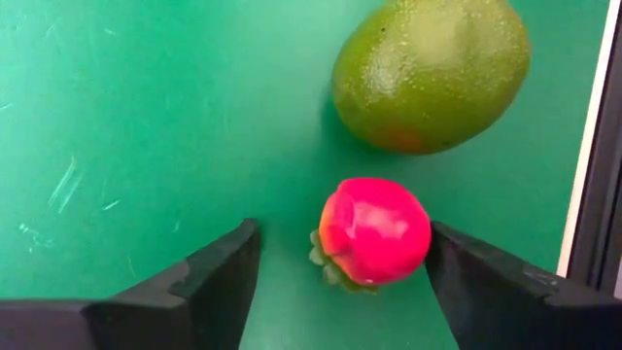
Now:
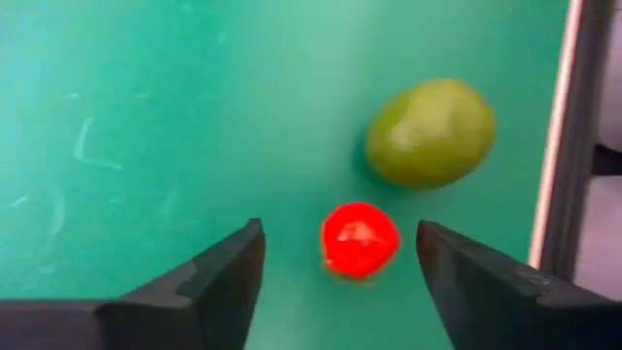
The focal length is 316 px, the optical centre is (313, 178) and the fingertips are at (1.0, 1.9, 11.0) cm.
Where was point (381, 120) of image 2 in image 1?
[352, 50]
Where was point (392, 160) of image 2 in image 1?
[369, 111]
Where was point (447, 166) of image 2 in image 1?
[455, 115]
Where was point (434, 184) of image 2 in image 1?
[438, 143]
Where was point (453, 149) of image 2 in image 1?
[462, 86]
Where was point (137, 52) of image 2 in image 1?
out of view
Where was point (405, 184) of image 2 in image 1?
[394, 146]
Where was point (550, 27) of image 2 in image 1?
out of view
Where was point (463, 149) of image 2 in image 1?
[477, 87]
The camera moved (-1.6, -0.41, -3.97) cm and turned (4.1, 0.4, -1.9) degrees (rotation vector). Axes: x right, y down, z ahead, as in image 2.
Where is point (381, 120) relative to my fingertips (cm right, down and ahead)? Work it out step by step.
Match in image 1: (352, 50)
Lens distortion: small
With the camera's turn undone = (352, 50) rotated by (-4.1, -0.4, 1.9) degrees = (353, 77)
Parallax in y = 77 − 120 = -43 px
Pixels from centre = 77 − 178 = -101 px
Depth = (focal length × move down − pixels from centre × move ahead) / parallax = (316 × (-0.41) − (-101) × (-3.97)) / (-43) = (-129.56 − 400.97) / (-43) = -530.53 / (-43) = 12.3 cm
Right of the camera = (x − centre x) × depth / focal length = (381 − 313) × 12.3 / 316 = 2.6 cm
Down from the camera = (y − centre y) × depth / focal length = (120 − 178) × 12.3 / 316 = -2.3 cm
Offset = (right, down, depth) − fingertips = (2.6, -2.3, 12.3) − (1.0, 1.9, 11.0) = (1.6, -4.2, 1.3) cm
Would closing now pinch that exact spot? no
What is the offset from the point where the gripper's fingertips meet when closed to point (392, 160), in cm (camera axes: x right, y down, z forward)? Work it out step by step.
Match in image 1: (369, 111)
Lens distortion: small
With the camera's turn undone = (369, 111) rotated by (-4.1, -0.4, 1.9) degrees = (368, 136)
Parallax in x = 368 − 392 = -24 px
Pixels from centre = 368 − 313 = 55 px
Depth = (focal length × move right − pixels from centre × move ahead) / parallax = (316 × (-1.6) − 55 × (-3.97)) / (-24) = (-505.6 − (-218.35)) / (-24) = -287.25 / (-24) = 12.0 cm
Right of the camera = (x − centre x) × depth / focal length = (392 − 313) × 12.0 / 316 = 3.0 cm
Down from the camera = (y − centre y) × depth / focal length = (160 − 178) × 12.0 / 316 = -0.7 cm
Offset = (right, down, depth) − fingertips = (3.0, -0.7, 12.0) − (1.0, 1.9, 11.0) = (2.0, -2.6, 1.0) cm
Would closing now pinch that exact spot? no
